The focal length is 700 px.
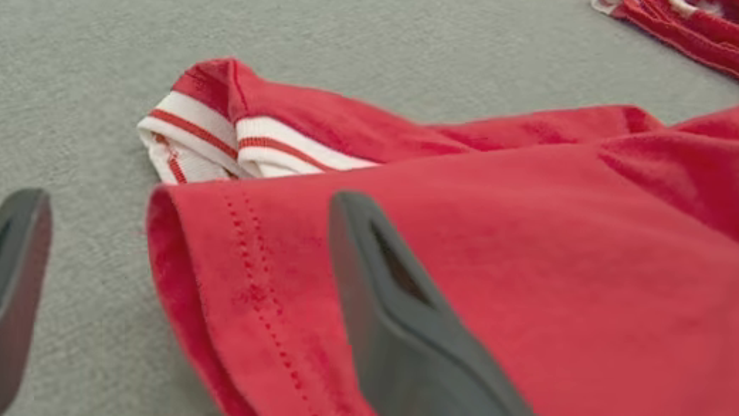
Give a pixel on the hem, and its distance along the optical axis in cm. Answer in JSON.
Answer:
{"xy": [197, 283], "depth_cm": 15.8}

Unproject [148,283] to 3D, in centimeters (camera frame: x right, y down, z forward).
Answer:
(-5.8, 2.1, 18.1)

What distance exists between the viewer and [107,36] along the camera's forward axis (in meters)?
0.275

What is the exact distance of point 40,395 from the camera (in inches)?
5.80

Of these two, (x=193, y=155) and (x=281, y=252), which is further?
(x=193, y=155)

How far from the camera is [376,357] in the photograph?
0.287ft

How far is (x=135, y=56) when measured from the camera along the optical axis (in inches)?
10.46

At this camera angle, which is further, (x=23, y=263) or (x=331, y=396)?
(x=331, y=396)

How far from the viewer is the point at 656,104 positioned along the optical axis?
1.171 ft

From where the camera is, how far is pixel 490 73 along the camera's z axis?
0.337m

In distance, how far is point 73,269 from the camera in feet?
0.578

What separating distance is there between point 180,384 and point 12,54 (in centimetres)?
16.4

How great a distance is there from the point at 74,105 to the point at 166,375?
0.116 meters

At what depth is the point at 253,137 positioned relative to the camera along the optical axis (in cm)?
19.9

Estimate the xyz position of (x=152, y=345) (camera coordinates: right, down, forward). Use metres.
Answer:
(-0.053, 0.035, 0.168)

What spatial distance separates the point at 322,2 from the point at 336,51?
0.058m

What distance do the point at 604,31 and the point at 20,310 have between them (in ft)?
1.284

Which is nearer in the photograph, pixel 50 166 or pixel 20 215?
pixel 20 215
